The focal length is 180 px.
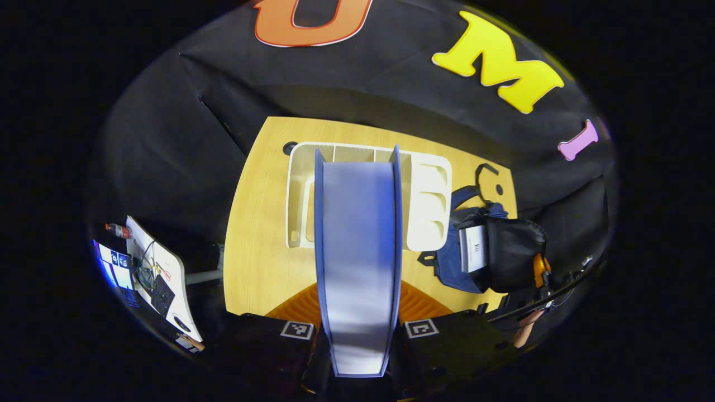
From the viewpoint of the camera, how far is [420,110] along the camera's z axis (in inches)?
16.86

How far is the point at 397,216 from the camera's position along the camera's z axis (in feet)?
0.306

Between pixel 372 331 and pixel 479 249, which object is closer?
pixel 372 331

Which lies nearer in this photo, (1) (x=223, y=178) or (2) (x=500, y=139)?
(2) (x=500, y=139)

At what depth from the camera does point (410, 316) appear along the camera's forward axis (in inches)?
3.06

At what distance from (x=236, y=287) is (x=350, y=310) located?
0.472m

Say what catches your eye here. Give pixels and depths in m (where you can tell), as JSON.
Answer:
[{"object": "white book", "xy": [473, 247], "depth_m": 0.447}, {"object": "pale wooden table", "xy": [251, 245], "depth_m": 0.396}, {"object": "white bookshelf", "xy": [430, 206], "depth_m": 0.350}, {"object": "blue-covered book", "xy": [357, 251], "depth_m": 0.092}, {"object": "white side desk", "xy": [167, 273]}]

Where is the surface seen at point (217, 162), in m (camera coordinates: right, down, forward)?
(-0.656, -0.215, 0.618)

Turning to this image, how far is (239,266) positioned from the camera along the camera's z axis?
37.3cm

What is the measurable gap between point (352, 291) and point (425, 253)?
44.8 centimetres

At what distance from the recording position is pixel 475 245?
449 millimetres

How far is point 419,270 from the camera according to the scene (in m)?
0.463

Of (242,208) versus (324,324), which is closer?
(324,324)

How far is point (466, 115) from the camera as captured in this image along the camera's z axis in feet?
1.274

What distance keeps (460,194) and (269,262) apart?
0.629m

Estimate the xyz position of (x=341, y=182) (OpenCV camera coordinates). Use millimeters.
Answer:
(-9, -13, 98)

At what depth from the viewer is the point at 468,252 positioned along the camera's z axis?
442 millimetres

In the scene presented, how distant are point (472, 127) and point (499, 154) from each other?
0.782 ft
